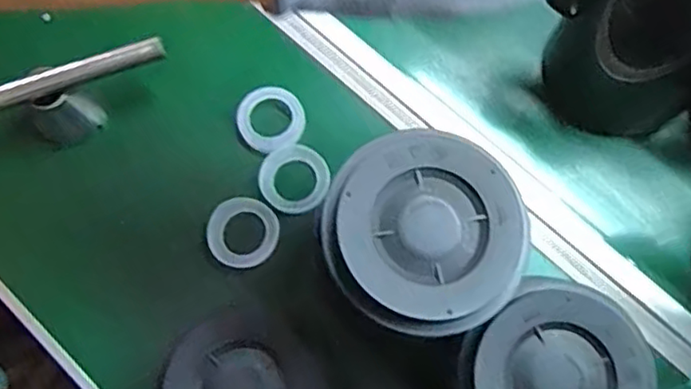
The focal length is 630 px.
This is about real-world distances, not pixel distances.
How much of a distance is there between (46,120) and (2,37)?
11.0 cm

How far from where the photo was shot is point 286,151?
0.542 m

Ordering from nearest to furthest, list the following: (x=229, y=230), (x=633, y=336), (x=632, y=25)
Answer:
(x=633, y=336)
(x=632, y=25)
(x=229, y=230)

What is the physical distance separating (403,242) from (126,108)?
1.060 feet

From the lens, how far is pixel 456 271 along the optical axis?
36.3 centimetres

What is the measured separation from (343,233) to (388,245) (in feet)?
0.089

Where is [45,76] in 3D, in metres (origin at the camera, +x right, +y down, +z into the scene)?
(-0.240, -0.095, 0.501)

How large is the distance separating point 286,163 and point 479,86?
19.6 centimetres

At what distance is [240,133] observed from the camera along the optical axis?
0.541m

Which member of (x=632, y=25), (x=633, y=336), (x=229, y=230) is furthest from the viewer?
(x=229, y=230)

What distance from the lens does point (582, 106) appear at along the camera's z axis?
1.778 feet

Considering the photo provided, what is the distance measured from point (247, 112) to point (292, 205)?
0.296ft

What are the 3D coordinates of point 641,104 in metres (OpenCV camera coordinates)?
(0.240, -0.073, 0.507)

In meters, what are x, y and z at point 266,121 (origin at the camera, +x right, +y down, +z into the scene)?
(-0.068, -0.063, 0.545)

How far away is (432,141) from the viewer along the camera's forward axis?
377mm

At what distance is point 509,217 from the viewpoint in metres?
0.371

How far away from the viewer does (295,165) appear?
1.774ft

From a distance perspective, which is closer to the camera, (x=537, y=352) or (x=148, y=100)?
(x=537, y=352)

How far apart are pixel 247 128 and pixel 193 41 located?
0.113 metres

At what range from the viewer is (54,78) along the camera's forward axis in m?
0.502

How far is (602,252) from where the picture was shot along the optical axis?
525 millimetres

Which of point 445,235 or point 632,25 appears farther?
point 632,25

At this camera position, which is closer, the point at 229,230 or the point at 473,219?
the point at 473,219
